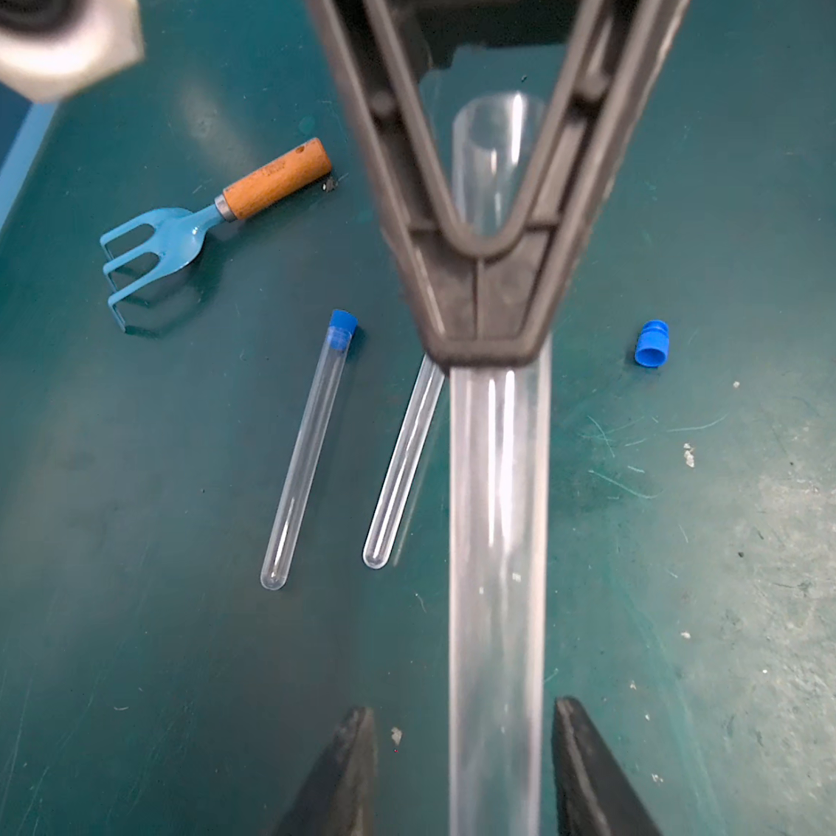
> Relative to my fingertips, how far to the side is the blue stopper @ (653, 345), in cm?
9.8 right
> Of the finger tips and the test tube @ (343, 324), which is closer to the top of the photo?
the test tube @ (343, 324)
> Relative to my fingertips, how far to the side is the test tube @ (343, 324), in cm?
7.0 left
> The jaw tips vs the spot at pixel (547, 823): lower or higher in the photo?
higher
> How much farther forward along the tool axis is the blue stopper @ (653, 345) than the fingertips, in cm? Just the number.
17.8
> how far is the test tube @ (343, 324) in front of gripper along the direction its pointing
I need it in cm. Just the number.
23.5
